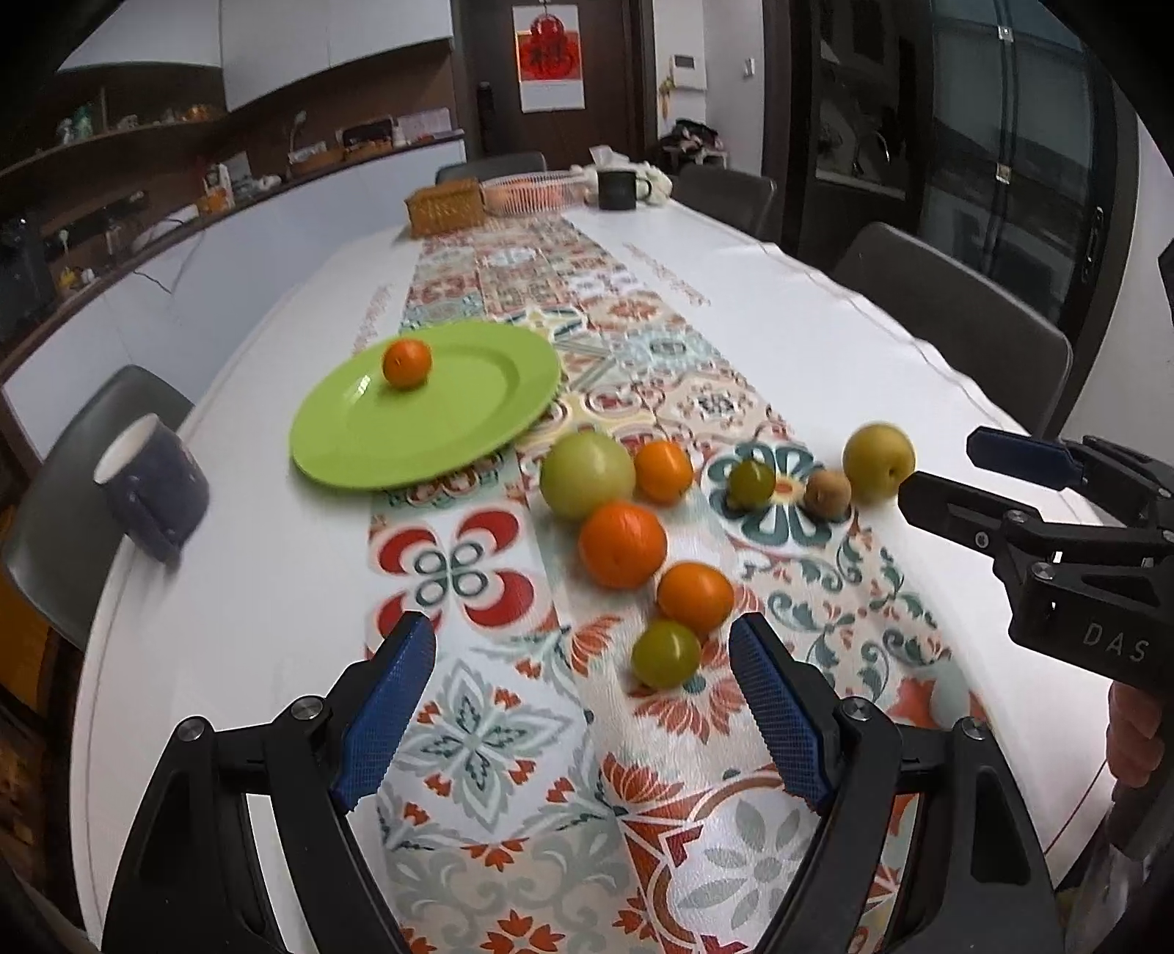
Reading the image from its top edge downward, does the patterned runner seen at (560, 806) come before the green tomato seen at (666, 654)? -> No.
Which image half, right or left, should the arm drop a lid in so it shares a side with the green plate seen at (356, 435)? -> Left.
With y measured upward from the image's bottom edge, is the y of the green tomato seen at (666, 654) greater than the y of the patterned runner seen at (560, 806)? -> Yes.
